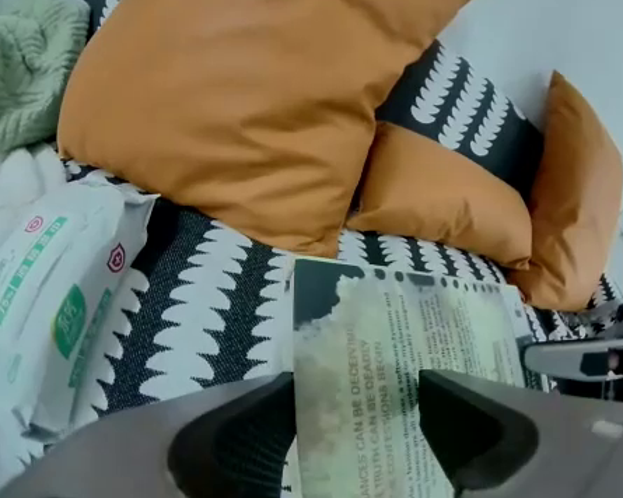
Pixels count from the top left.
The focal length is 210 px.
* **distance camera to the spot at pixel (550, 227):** 24.5 centimetres
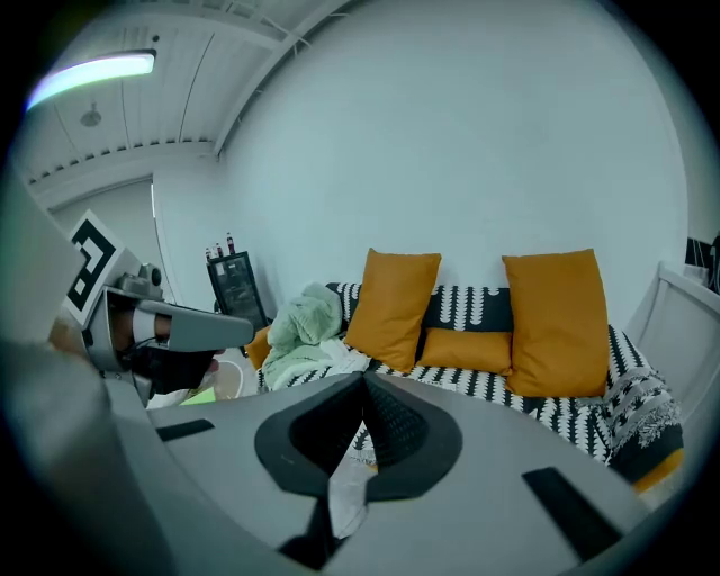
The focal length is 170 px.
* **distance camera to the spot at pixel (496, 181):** 50.0 centimetres
